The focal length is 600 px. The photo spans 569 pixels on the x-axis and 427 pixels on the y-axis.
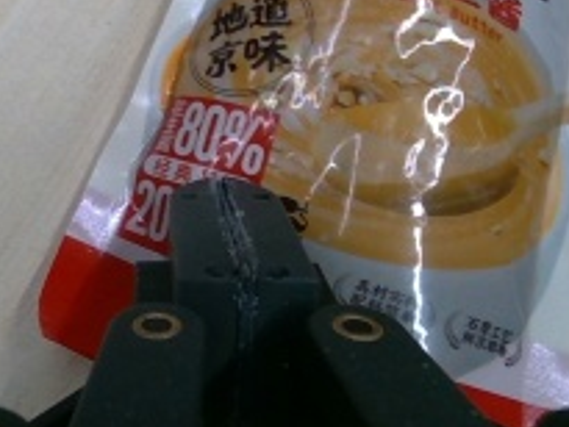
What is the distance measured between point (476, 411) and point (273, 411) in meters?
0.025

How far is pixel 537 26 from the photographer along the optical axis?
0.124 meters

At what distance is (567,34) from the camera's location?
134 millimetres

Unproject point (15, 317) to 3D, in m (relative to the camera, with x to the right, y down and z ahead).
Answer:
(-0.050, 0.019, 0.105)

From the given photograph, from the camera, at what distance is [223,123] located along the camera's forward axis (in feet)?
0.353

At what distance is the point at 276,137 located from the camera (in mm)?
106

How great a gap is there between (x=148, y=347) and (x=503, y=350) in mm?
74

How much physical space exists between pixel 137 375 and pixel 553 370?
3.62 inches

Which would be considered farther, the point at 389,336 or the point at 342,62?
the point at 342,62

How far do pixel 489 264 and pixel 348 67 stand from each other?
1.65 inches

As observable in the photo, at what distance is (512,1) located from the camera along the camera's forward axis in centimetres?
12.3

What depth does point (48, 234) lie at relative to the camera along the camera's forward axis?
110 millimetres

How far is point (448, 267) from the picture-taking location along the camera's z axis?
110mm

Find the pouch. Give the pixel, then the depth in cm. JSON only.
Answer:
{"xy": [381, 109], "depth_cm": 10.8}

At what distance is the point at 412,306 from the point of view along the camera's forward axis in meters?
0.108

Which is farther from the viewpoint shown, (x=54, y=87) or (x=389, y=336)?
(x=54, y=87)

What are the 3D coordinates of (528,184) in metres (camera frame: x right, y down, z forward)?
(0.042, -0.005, 0.117)

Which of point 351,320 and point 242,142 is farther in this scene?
point 242,142
